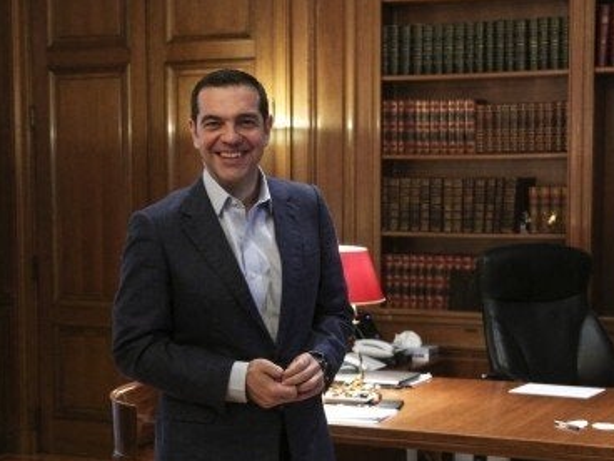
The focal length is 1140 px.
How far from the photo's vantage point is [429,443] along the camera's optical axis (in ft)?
9.41

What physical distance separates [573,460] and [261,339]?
1.05 meters

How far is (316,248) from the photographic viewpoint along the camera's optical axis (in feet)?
6.97

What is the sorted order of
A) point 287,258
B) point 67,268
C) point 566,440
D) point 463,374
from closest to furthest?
point 287,258 → point 566,440 → point 463,374 → point 67,268

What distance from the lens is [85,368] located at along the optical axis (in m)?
5.72

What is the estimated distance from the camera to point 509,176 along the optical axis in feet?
16.4

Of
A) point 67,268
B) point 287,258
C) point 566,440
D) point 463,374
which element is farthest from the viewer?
point 67,268

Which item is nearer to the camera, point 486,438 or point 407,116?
point 486,438

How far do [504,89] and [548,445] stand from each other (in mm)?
2572

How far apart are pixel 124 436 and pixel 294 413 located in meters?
0.61

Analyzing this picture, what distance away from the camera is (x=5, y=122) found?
576cm

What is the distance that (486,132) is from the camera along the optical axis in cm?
483

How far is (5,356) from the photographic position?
19.1ft

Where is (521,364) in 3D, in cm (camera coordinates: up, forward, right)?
(-48, 407, 77)

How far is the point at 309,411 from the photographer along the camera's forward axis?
2.08m

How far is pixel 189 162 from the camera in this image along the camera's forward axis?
542 centimetres

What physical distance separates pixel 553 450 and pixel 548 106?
230 centimetres

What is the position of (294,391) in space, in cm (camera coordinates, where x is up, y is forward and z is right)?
(-27, 194, -2)

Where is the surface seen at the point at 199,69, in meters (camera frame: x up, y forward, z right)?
(0.75, 5.37, -0.50)

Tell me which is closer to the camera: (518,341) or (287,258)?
(287,258)

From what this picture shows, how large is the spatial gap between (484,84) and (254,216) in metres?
3.14

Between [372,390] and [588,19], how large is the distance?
6.71 ft
